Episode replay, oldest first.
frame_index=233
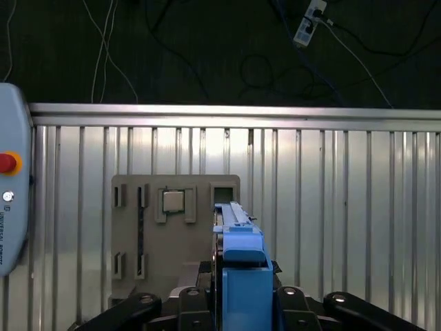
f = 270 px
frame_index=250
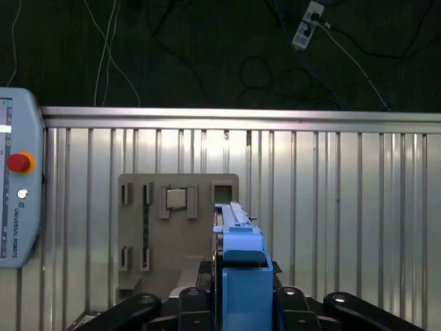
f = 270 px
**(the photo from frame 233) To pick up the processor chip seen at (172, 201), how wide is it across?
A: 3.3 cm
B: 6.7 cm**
A: 3.3 cm

